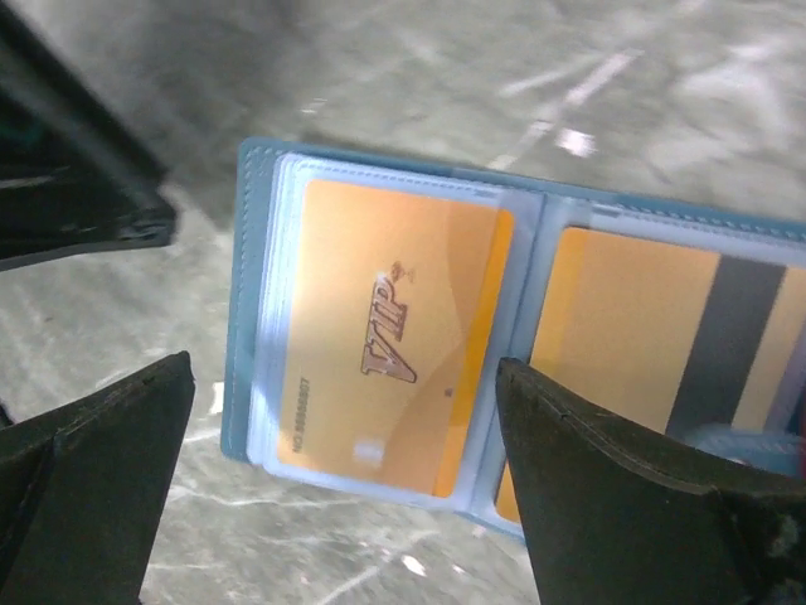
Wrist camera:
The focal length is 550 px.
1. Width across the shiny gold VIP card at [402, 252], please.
approx. 5.5 cm
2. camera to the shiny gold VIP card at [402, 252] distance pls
approx. 14.4 cm
